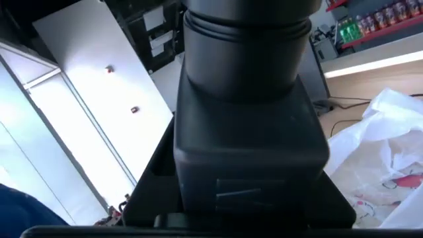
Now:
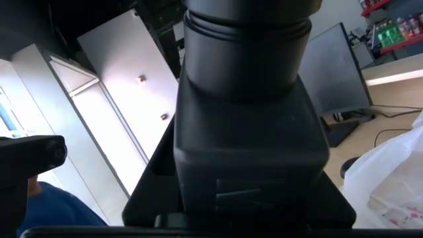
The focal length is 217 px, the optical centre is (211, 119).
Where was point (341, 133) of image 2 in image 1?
hidden
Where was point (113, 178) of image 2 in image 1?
[78, 176]
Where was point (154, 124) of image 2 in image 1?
[125, 118]
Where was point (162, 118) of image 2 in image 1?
[133, 110]
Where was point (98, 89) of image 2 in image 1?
[59, 80]
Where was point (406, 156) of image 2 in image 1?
[355, 145]
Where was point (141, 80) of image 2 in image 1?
[109, 71]
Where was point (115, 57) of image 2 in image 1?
[78, 46]
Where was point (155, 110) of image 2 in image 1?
[125, 102]
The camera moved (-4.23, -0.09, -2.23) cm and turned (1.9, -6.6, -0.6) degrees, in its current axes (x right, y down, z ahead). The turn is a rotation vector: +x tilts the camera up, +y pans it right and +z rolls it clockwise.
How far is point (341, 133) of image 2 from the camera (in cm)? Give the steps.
In image 1: hidden, so can't triangulate
Depth by eye ≈ 82.6 cm
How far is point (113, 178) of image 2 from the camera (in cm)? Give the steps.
In image 1: (78, 176)
Lens distortion: small
Without the rotation = (78, 176) rotated by (-1.9, 6.6, 0.6) degrees = (109, 179)
Disparity in x = 109 − 113 = -4 px, too small to triangulate
Depth by eye ≈ 229.5 cm
